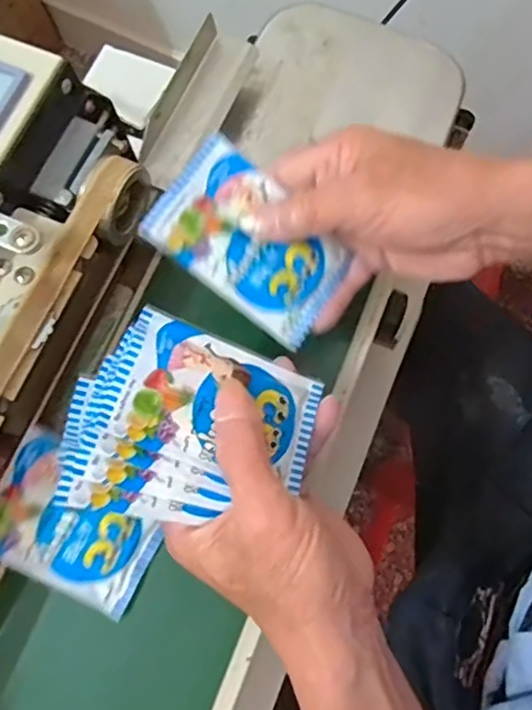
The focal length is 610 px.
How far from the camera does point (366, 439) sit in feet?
1.76

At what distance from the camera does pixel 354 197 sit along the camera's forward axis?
0.28 m

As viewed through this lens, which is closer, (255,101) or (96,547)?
(96,547)

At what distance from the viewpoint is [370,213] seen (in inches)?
11.23

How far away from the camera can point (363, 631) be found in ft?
0.94

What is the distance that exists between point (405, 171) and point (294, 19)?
0.755 ft

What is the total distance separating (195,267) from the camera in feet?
1.04

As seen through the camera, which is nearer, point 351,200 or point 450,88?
point 351,200

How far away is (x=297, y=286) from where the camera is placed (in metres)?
0.33

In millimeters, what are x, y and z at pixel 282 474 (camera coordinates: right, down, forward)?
(8, 59, 306)

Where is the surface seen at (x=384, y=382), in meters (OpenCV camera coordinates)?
(0.107, 0.024, 0.545)

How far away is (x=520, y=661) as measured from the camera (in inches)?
13.09

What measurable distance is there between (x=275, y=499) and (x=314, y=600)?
0.05 metres

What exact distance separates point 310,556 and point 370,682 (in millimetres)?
67

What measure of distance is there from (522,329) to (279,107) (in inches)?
14.61

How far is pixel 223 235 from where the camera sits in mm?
313

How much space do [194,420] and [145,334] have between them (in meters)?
0.05

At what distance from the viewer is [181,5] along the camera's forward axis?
1203 millimetres

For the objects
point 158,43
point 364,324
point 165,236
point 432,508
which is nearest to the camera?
point 165,236

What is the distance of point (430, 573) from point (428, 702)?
0.292 feet

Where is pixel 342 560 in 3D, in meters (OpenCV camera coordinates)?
(0.036, 0.095, 0.288)

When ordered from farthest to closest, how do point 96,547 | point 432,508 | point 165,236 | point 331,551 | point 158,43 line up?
point 158,43 > point 432,508 > point 96,547 > point 165,236 > point 331,551

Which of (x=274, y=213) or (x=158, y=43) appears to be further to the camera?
(x=158, y=43)
